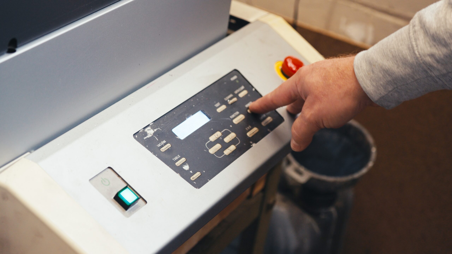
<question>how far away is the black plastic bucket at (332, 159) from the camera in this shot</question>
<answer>3.9 feet</answer>
